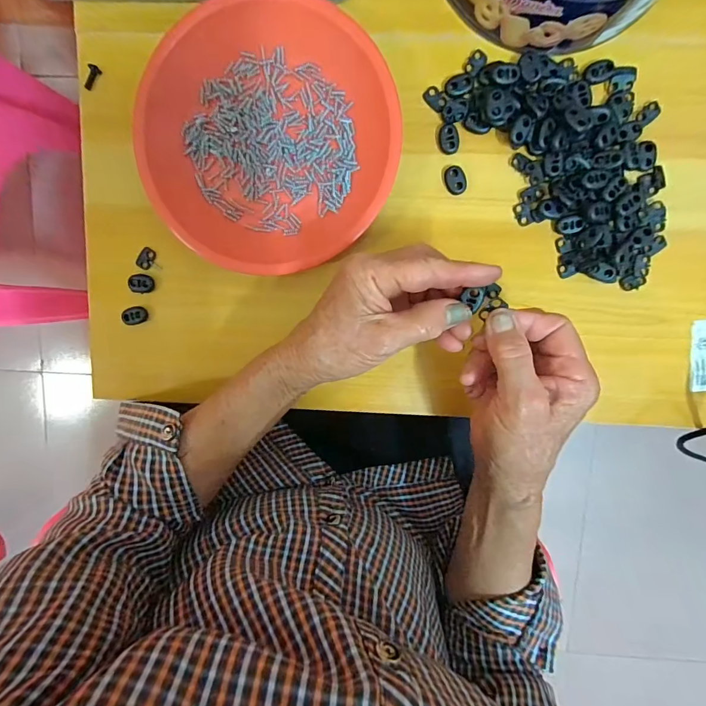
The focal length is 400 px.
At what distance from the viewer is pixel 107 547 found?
0.255 m

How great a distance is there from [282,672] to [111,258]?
1.031ft

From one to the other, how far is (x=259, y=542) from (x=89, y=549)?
4.31 inches

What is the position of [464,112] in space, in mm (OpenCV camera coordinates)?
(84, -184, 311)

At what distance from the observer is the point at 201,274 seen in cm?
33.1

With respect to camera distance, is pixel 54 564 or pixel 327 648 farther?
pixel 54 564

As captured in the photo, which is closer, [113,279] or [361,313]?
[361,313]

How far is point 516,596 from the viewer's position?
1.023ft

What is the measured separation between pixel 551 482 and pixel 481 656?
71.7 centimetres

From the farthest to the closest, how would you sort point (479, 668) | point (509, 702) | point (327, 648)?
1. point (479, 668)
2. point (509, 702)
3. point (327, 648)

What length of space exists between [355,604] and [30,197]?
3.086 ft

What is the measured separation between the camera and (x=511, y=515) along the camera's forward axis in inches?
11.22

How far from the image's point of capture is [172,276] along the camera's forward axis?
33.2 centimetres

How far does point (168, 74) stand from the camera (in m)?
0.291

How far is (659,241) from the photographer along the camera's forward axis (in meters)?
0.330

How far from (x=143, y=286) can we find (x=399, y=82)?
263 mm

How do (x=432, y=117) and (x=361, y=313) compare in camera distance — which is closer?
(x=361, y=313)

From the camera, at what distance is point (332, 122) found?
1.021 feet

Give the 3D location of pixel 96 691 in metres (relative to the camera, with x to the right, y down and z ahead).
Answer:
(-0.098, 0.129, 0.149)

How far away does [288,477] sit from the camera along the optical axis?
38.6 centimetres

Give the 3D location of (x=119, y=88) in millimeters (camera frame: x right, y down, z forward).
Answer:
(-186, -211, 308)

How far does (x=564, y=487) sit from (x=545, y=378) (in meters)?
0.802

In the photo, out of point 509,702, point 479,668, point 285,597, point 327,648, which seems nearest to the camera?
point 327,648
